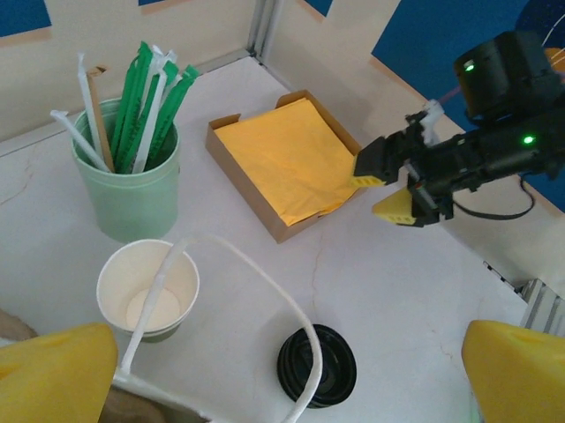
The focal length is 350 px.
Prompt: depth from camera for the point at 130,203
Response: Estimated at 37.2cm.

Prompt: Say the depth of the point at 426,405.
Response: About 45.5cm.

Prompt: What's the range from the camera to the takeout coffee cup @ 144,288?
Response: 40.5cm, roughly.

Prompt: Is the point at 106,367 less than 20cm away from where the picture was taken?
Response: yep

